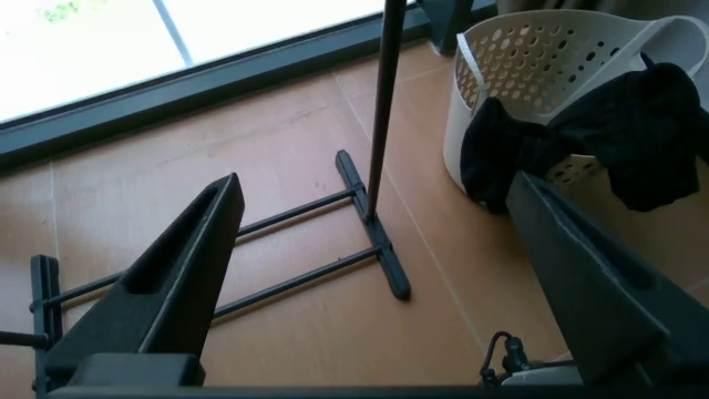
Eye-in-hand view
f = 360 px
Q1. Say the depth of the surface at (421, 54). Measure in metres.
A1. approx. 1.172 m

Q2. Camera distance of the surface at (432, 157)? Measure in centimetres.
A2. approx. 99.5 cm

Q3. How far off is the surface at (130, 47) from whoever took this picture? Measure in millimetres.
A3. approx. 1140 mm

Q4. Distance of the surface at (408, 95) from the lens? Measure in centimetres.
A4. approx. 109.7 cm

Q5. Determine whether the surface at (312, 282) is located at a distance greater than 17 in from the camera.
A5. yes

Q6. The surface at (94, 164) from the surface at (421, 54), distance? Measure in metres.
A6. approx. 1.017 m

